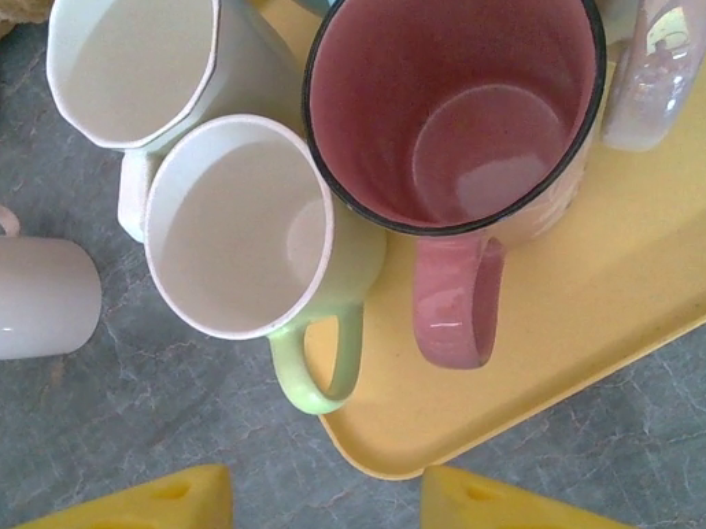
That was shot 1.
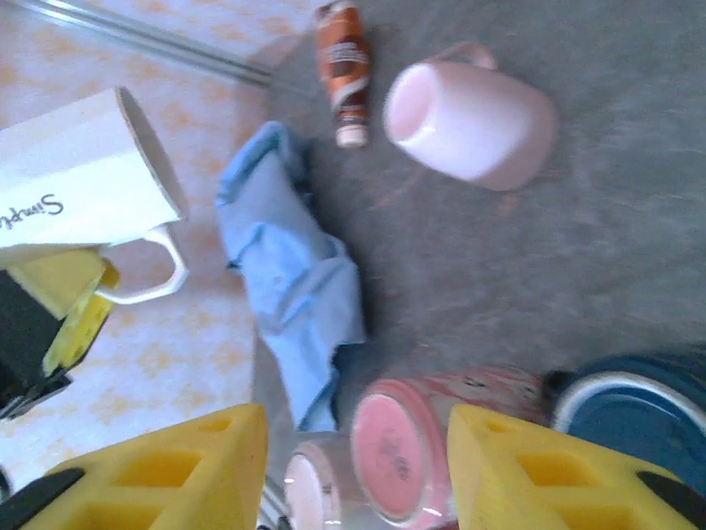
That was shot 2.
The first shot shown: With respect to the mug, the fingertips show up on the right side of the frame.
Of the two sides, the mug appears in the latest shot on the right.
